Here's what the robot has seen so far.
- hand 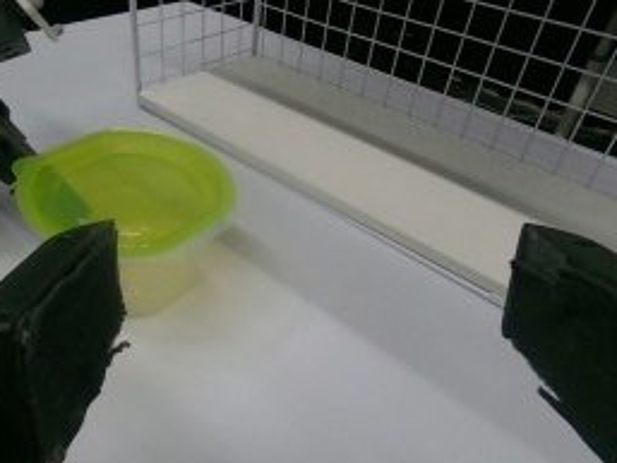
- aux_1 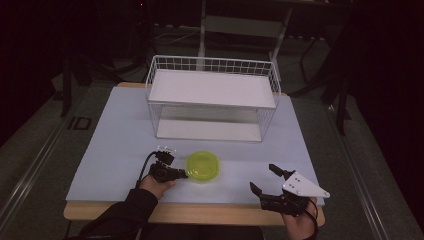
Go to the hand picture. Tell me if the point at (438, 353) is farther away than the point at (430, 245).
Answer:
nope
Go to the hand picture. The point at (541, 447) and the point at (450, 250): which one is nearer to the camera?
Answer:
the point at (541, 447)
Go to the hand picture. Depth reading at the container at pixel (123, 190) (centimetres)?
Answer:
about 29.4 centimeters
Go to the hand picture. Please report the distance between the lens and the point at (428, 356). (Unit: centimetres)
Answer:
about 28.0 centimeters
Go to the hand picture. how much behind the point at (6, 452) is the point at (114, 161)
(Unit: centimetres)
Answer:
about 23.1 centimeters
